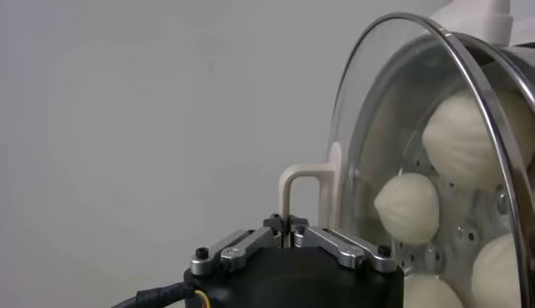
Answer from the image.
Q: Tell me if the baozi at x=408, y=207 is wider than 3 cm.
(1) No
(2) Yes
A: 2
